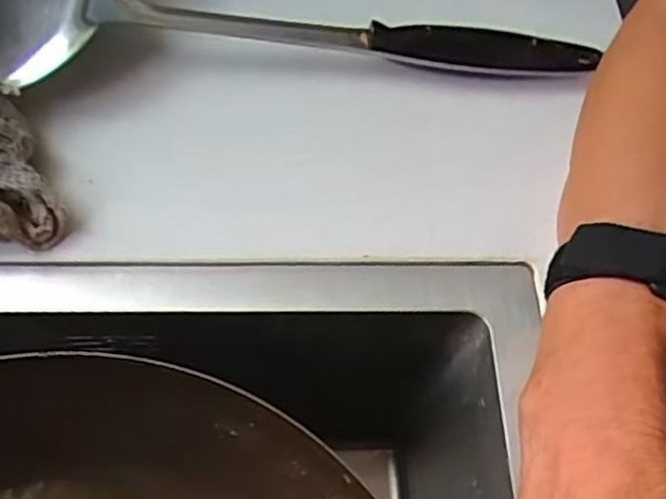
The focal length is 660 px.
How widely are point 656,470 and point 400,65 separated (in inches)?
9.03

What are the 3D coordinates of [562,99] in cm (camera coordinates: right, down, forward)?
(12.5, -8.2, 36.5)

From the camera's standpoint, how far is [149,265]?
300mm

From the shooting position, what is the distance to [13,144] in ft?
0.987

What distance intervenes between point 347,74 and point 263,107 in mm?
49

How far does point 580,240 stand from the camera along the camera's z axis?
0.890 ft

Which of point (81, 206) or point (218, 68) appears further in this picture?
point (218, 68)

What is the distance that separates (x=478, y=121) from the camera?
1.232 feet

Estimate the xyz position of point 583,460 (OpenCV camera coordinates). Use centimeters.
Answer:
(8.6, 7.2, 22.5)

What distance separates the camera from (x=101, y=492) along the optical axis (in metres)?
0.314

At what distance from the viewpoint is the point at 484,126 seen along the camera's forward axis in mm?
378

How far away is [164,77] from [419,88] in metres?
0.137

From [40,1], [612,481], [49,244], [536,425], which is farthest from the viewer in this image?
[40,1]

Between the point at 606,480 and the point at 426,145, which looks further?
the point at 426,145

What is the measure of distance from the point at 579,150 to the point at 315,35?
0.145 metres

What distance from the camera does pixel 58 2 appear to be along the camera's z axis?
33.2 cm

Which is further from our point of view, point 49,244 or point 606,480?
point 49,244

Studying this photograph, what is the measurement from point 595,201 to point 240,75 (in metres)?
0.192

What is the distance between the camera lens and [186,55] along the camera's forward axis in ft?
1.128

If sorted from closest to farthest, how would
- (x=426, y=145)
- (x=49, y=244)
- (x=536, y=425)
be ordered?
(x=536, y=425) < (x=49, y=244) < (x=426, y=145)

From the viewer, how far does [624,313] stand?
0.811 ft

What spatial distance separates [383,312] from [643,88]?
151 mm

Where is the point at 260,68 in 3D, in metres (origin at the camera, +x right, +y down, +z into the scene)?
(-0.040, -0.098, 0.362)
